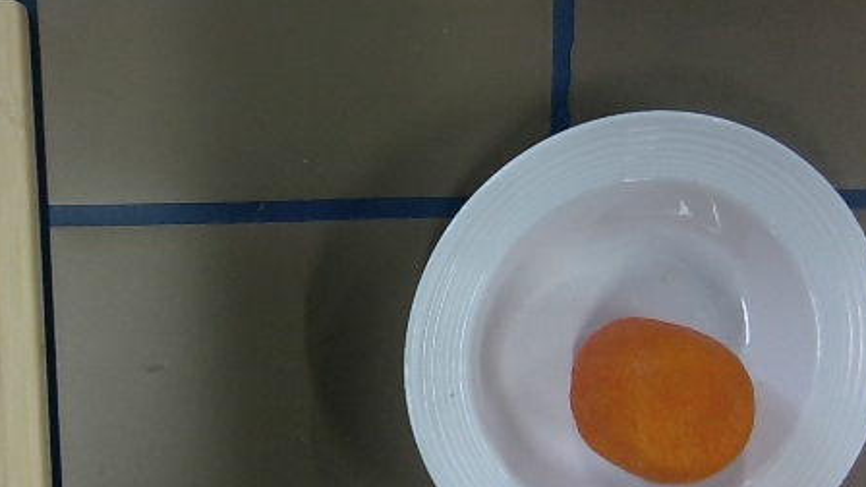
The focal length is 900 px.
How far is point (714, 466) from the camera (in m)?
0.369
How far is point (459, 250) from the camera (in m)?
0.388
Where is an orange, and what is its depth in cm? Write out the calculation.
Position in the image: (662, 397)
Opposite edges: (643, 476), (680, 326)
Size in the image = √((680 - 643)² + (476 - 326)²) = 154 px
True size ≈ 6.5 cm
Depth = focal length × true size / size in the image = 900 × 6.5 / 154 = 38.0 cm
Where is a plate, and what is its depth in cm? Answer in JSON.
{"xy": [671, 215], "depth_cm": 41.0}
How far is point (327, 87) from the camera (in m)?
0.408
